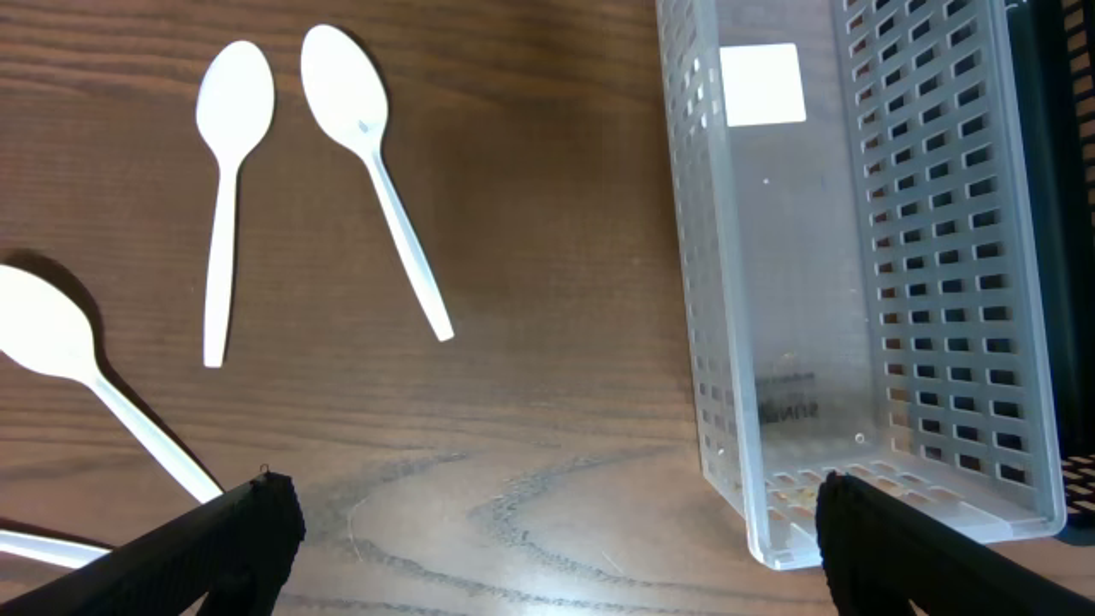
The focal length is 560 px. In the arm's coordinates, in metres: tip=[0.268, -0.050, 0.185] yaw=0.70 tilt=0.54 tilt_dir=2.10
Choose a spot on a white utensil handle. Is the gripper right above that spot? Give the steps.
White utensil handle: pixel (413, 257)
Where the gripper would land: (512, 401)
Offset right in the picture ≈ -0.053 m
Offset up in the picture ≈ 0.075 m
Picture right, in the arm's axes = (cos(yaw), sin(yaw)) = (cos(0.70), sin(0.70)) = (0.765, 0.644)
Picture up, in the arm's axes = (-sin(yaw), cos(yaw)) = (-0.644, 0.765)
Move = offset right · picture right + offset up · picture up = -0.053 · (0.765, 0.644) + 0.075 · (-0.644, 0.765) = (-0.089, 0.023) m
New position = tip + move = (0.268, -0.050) + (-0.089, 0.023) = (0.179, -0.027) m
Length of the move = √((-0.089)² + 0.023²) = 0.092 m
Lined up (within 0.02 m)? 0.092 ≥ 0.02, so no
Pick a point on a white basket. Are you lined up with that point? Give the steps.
White basket: pixel (868, 332)
Where the gripper would land: (512, 401)
Offset right in the picture ≈ 0.198 m
Offset up in the picture ≈ 0.039 m
Picture right, in the arm's axes = (cos(yaw), sin(yaw)) = (cos(0.70), sin(0.70)) = (0.765, 0.644)
Picture up, in the arm's axes = (-sin(yaw), cos(yaw)) = (-0.644, 0.765)
Move = offset right · picture right + offset up · picture up = 0.198 · (0.765, 0.644) + 0.039 · (-0.644, 0.765) = (0.126, 0.157) m
New position = tip + move = (0.268, -0.050) + (0.126, 0.157) = (0.394, 0.107) m
Length of the move = √(0.126² + 0.157²) = 0.201 m
Lined up (within 0.02 m)? 0.201 ≥ 0.02, so no
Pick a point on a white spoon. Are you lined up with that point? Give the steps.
White spoon: pixel (344, 88)
Where the gripper would land: (512, 401)
Offset right in the picture ≈ -0.091 m
Offset up in the picture ≈ 0.163 m
Picture right, in the arm's axes = (cos(yaw), sin(yaw)) = (cos(0.70), sin(0.70)) = (0.765, 0.644)
Picture up, in the arm's axes = (-sin(yaw), cos(yaw)) = (-0.644, 0.765)
Move = offset right · picture right + offset up · picture up = -0.091 · (0.765, 0.644) + 0.163 · (-0.644, 0.765) = (-0.175, 0.066) m
New position = tip + move = (0.268, -0.050) + (-0.175, 0.066) = (0.093, 0.016) m
Length of the move = √((-0.175)² + 0.066²) = 0.187 m
Lined up (within 0.02 m)? 0.187 ≥ 0.02, so no
